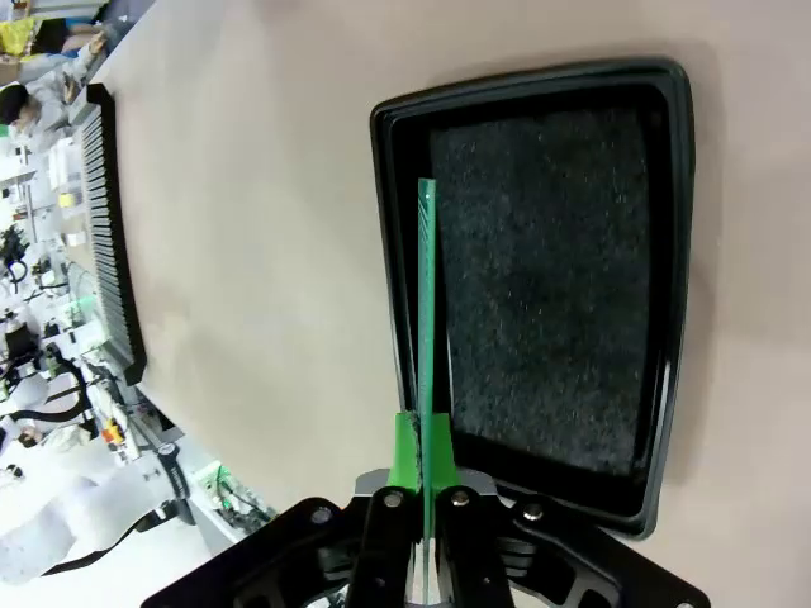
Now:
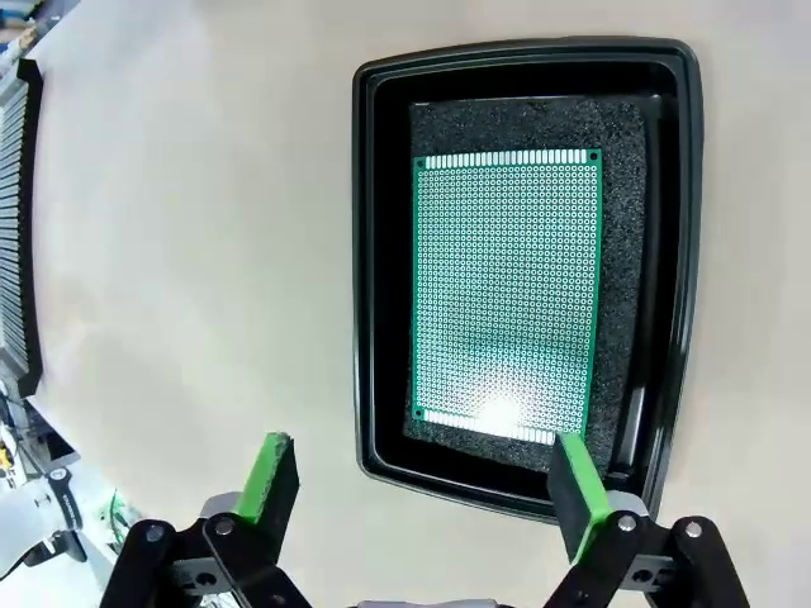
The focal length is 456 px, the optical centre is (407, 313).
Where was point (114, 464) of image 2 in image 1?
[216, 441]
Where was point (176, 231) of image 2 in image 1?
[252, 241]
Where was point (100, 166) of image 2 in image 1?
[178, 181]
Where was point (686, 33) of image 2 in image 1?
[689, 30]
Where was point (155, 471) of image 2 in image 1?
[252, 448]
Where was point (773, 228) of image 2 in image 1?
[786, 239]
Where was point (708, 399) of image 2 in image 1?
[720, 407]
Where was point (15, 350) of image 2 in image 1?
[120, 343]
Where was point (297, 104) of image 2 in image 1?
[337, 128]
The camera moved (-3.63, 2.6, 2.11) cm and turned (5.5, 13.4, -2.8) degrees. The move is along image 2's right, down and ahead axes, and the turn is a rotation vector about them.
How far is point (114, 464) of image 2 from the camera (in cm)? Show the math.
Same point in image 1: (216, 441)
Lens distortion: too large to triangulate
Depth by eye ≈ 42.9 cm
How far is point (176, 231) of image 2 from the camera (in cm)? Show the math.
Same point in image 1: (252, 241)
Lens distortion: too large to triangulate
Depth by eye ≈ 29.9 cm
